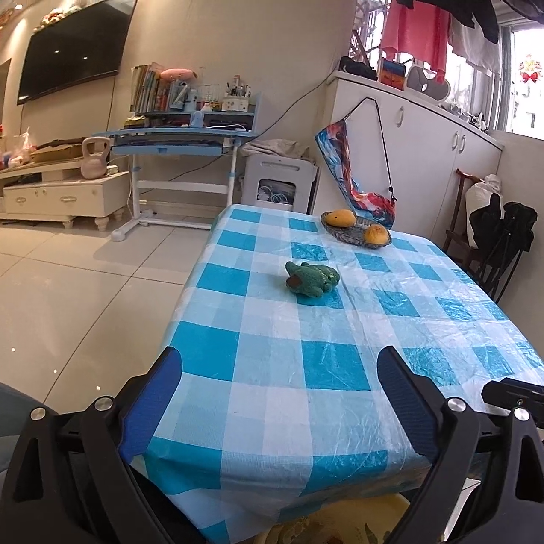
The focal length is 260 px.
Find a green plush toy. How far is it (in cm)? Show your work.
Pixel: (311, 280)
Endpoints: (289, 275), (336, 285)
Span in pixels = √((336 - 289)² + (285 - 275)²) = 48 px
Actual span ≈ 5.9 cm
Distance from the camera = focal length × actual span / span in pixels = 260 × 5.9 / 48 = 32.0 cm
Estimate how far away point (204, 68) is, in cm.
117.5
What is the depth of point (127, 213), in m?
1.50
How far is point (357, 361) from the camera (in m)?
0.23
